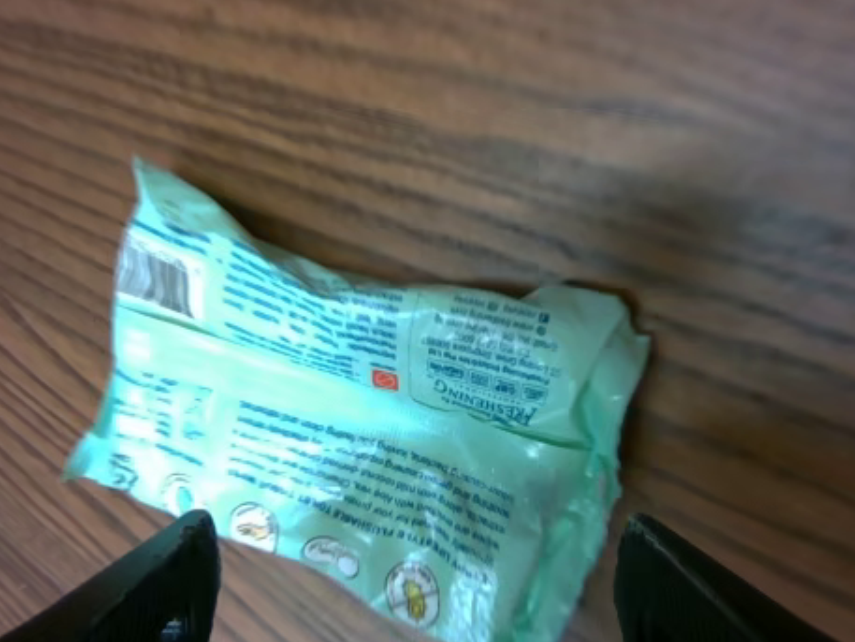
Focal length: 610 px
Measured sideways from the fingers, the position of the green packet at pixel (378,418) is 0.7 centimeters left.
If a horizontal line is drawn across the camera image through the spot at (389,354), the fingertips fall below it.
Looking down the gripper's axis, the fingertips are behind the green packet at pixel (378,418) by 3.0 centimeters.
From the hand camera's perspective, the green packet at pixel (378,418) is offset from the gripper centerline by 0.4 centimeters up.
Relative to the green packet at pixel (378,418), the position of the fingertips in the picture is lower.
